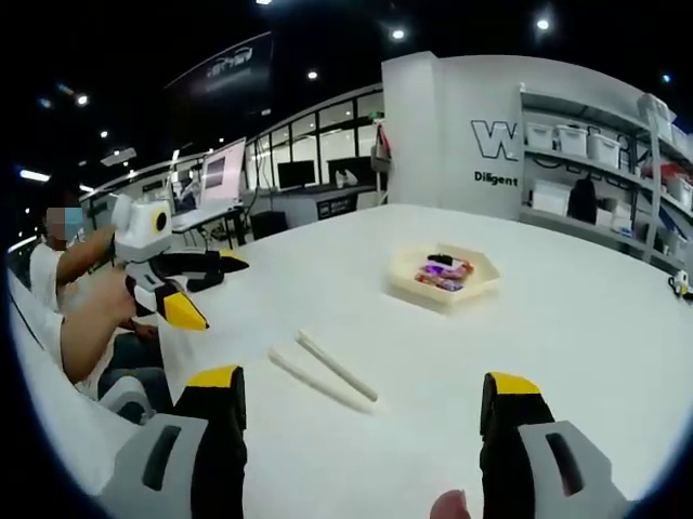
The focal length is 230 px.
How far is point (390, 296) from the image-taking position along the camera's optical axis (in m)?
0.369

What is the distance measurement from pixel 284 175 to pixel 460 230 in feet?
9.016

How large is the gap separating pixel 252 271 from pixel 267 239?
0.271m

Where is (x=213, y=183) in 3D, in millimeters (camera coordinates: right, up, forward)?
(-600, 359, 752)

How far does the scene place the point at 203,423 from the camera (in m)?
0.053

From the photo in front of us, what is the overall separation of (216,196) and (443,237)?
85.6 centimetres

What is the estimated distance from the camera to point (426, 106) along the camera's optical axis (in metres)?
2.183

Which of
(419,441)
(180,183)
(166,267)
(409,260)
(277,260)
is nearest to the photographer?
(419,441)

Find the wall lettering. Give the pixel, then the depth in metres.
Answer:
(495,141), 2.043 metres

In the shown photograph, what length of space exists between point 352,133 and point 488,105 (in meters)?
2.587

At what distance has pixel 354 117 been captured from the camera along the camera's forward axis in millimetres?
3600

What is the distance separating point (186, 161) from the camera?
11.736 ft

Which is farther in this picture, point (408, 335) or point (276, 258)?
point (276, 258)

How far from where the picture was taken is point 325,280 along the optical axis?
17.11 inches

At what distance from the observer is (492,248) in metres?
0.558

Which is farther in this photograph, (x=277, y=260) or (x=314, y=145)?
(x=314, y=145)

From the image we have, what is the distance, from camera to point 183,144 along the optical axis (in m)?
0.602

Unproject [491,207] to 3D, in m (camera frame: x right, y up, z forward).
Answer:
(1.602, 0.777, 2.404)
